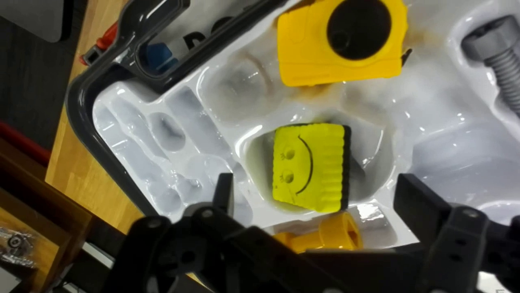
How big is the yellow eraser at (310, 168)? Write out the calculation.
Physical span ≈ 4.8 cm
Endpoints: (309, 209), (313, 123)
Span in the image = √((313 − 309)² + (209 − 123)²) = 86 px
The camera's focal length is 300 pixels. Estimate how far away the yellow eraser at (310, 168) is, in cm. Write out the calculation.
Depth = focal length × physical span ÷ span in the image = 300 × 4.8 ÷ 86 = 16.7 cm
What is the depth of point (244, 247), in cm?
8.9
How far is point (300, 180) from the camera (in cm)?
17.2
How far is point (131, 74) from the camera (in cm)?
19.7
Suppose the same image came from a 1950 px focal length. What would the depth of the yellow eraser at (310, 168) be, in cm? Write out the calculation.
Depth = focal length × physical span ÷ span in the image = 1950 × 4.8 ÷ 86 = 108.8 cm
